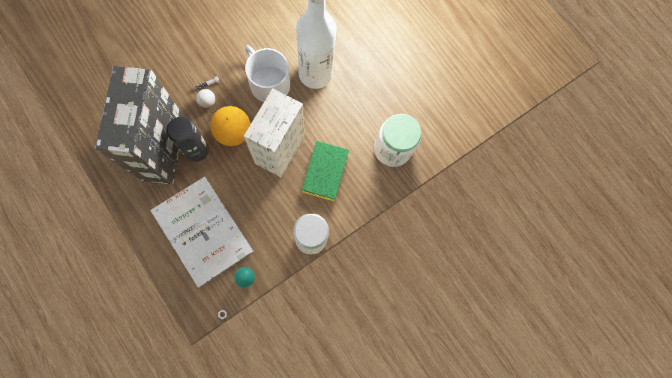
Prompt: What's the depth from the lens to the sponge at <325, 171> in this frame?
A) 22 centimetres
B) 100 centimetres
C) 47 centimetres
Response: B

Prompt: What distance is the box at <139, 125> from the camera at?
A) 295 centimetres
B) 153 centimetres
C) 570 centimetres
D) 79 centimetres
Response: D

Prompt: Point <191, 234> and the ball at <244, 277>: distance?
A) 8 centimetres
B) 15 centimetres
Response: B

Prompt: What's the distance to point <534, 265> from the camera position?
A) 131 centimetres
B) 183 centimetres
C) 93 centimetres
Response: B

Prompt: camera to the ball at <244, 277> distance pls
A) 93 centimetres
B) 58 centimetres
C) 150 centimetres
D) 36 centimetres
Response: A

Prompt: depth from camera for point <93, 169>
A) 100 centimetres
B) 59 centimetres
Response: A

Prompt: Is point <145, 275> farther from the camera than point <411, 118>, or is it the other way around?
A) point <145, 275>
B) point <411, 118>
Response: A

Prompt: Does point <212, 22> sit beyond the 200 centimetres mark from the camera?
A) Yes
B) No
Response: B

